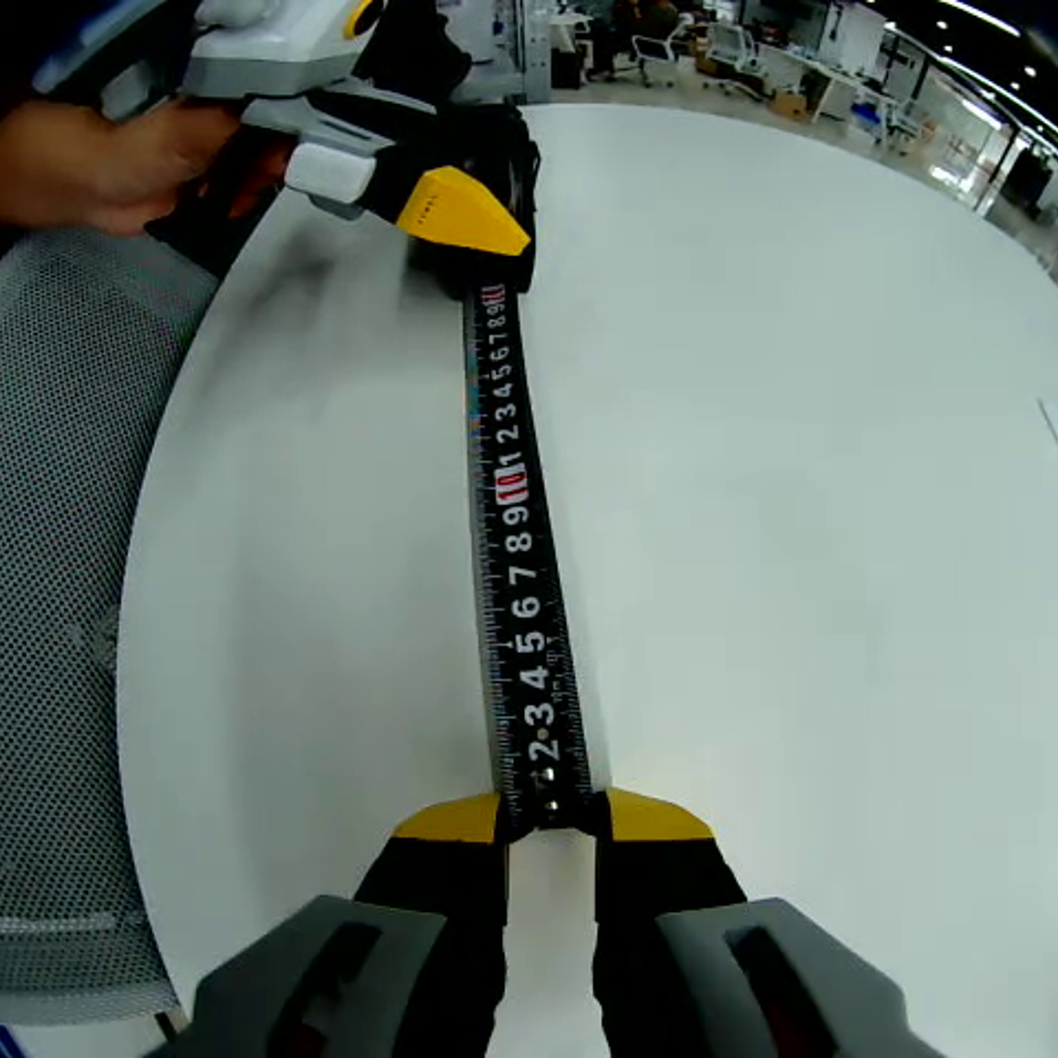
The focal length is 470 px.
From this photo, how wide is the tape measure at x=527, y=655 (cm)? The real-world width of the tape measure at x=527, y=655 is close to 2.2 centimetres.
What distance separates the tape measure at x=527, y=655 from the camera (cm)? The distance between the lens and the tape measure at x=527, y=655 is 11.9 centimetres.
